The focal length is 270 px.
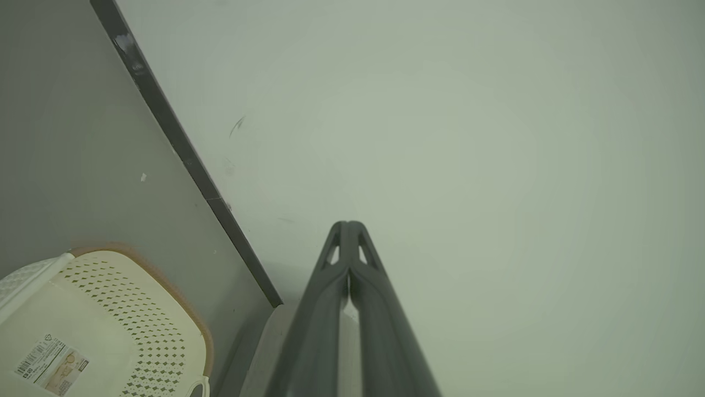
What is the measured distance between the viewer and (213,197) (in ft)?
2.12

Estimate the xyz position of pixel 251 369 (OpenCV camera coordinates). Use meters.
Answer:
(-0.213, 0.381, 0.559)

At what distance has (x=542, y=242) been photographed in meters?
0.61

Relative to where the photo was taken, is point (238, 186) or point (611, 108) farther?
point (238, 186)

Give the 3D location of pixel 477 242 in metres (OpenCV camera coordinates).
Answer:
(0.300, 0.125, 0.635)

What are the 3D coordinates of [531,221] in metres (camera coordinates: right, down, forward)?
(0.395, 0.069, 0.582)

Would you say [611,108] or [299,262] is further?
[299,262]

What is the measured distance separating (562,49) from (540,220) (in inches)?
13.61

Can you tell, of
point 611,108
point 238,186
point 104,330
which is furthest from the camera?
point 238,186

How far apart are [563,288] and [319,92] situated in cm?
76.8

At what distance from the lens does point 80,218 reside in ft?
1.27

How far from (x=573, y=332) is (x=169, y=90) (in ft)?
3.99

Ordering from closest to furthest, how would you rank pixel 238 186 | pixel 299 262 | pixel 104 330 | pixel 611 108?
pixel 104 330, pixel 611 108, pixel 238 186, pixel 299 262

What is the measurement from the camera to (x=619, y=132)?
45.7cm

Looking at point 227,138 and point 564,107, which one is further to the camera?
point 227,138

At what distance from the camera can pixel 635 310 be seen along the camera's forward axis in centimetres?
68.8

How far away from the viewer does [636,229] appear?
55.7cm

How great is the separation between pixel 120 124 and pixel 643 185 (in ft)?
3.27

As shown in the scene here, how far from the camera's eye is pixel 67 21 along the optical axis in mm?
393

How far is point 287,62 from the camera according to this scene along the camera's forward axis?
1.539 feet

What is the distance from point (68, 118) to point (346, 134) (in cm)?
44.4

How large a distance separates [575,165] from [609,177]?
7.6 centimetres

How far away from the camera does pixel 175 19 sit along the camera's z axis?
446 mm
